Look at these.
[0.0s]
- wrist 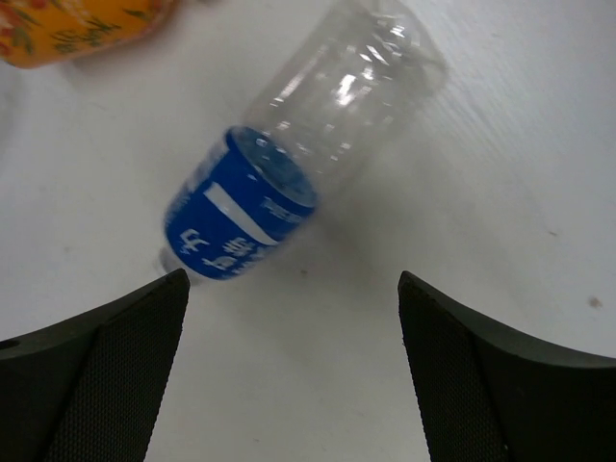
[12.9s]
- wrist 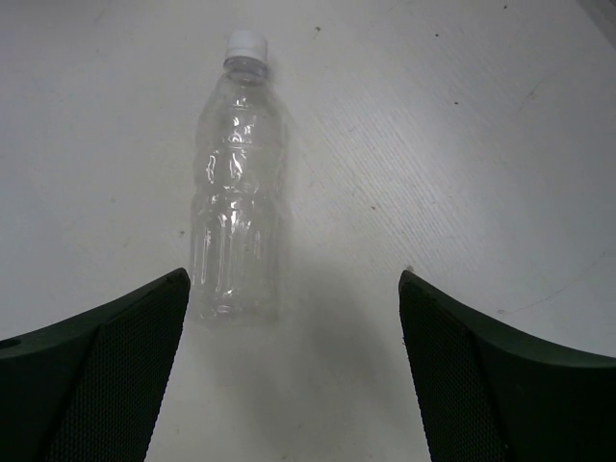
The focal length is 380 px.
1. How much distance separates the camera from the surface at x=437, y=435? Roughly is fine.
Around 10 centimetres
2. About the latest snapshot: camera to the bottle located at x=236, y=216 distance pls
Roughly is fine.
Around 31 centimetres
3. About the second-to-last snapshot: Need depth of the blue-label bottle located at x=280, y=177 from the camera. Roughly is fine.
Around 19 centimetres
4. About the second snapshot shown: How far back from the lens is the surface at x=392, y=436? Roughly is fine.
Around 29 centimetres
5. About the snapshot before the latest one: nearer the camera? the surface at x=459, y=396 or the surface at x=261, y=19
The surface at x=459, y=396
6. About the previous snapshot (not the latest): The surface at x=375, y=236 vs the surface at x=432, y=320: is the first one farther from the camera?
Yes
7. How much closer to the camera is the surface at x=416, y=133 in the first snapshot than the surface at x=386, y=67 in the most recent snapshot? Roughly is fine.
8 centimetres
